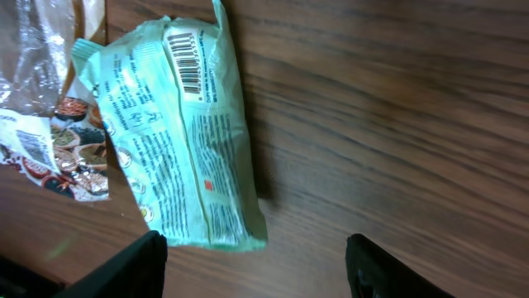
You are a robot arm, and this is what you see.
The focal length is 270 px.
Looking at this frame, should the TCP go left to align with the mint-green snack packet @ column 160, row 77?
yes
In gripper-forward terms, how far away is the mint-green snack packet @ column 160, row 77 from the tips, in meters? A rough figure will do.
It's 0.04 m.
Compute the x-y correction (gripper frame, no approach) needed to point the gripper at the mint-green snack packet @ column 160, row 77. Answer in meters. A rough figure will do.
It's 0.04 m to the left and 0.05 m up.
